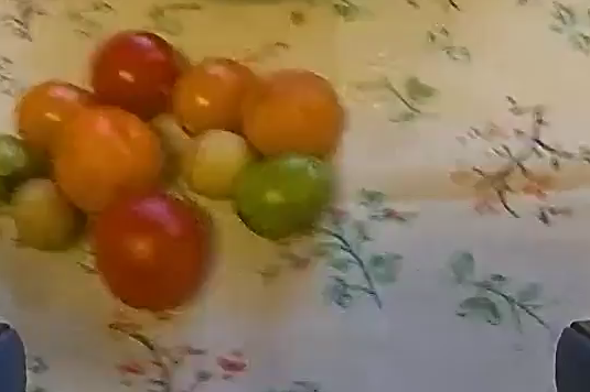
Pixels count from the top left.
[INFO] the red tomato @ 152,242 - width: 41 mm
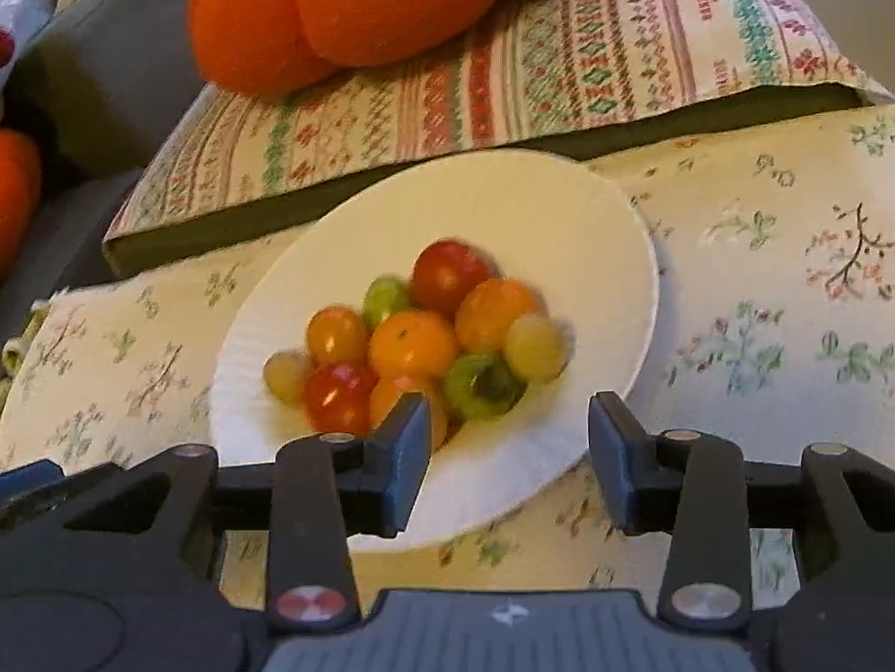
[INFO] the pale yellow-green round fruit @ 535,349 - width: 26 mm
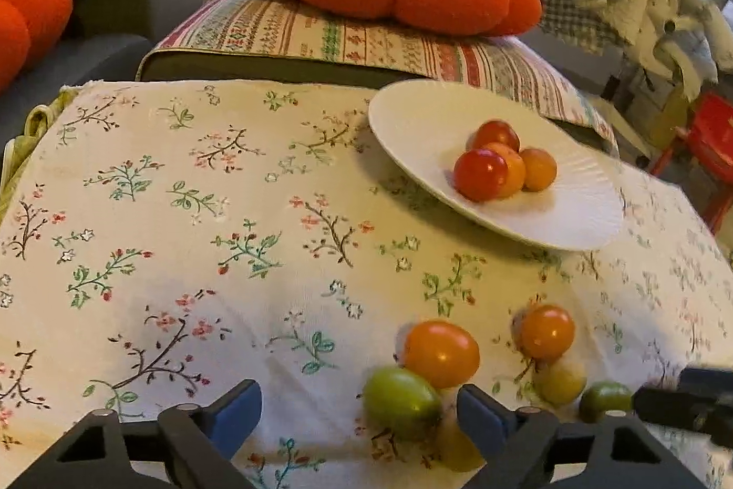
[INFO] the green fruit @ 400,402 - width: 34 mm
